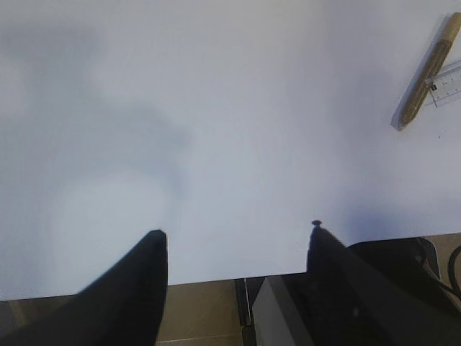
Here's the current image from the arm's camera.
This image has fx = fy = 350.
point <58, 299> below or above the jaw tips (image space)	below
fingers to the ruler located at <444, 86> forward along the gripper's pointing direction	263 mm
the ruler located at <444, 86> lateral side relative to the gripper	right
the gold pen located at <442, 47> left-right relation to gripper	right
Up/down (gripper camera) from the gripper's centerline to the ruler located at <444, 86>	up
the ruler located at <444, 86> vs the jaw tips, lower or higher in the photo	higher
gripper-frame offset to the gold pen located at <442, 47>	204 mm right / 51 mm up / 268 mm forward
